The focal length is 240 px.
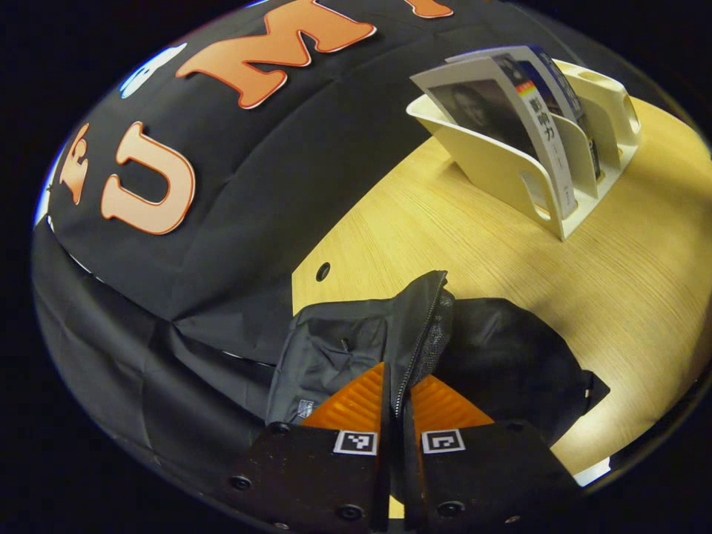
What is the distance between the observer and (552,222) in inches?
8.32

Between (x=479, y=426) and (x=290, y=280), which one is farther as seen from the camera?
(x=290, y=280)

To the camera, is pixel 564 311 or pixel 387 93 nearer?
pixel 564 311

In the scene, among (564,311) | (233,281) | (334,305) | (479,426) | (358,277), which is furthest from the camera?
(233,281)

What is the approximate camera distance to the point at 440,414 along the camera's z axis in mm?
78

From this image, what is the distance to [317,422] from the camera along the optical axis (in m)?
0.078

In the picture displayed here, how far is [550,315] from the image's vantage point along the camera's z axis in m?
0.193

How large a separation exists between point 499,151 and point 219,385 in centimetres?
92.8

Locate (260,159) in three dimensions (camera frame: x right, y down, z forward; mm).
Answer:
(-230, -281, 473)

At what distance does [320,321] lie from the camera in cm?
38.8

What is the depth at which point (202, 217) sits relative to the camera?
1.695ft

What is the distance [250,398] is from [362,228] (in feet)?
2.312

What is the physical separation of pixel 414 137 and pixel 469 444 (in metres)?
0.699

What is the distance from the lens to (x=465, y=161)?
297mm

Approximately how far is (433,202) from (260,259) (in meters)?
0.520

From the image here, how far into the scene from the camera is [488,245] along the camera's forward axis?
0.311 meters

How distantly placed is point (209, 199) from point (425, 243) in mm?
521

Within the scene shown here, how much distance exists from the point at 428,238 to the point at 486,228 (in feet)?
0.371

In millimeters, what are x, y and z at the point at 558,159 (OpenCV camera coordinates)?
(199, -130, 151)

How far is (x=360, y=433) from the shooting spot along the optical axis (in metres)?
0.065

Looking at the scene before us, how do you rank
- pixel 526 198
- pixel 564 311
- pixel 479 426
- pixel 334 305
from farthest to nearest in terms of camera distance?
pixel 334 305 > pixel 526 198 > pixel 564 311 > pixel 479 426

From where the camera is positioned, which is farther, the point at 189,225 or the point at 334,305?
the point at 189,225

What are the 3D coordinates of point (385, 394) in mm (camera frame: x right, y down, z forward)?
(13, 71, 100)
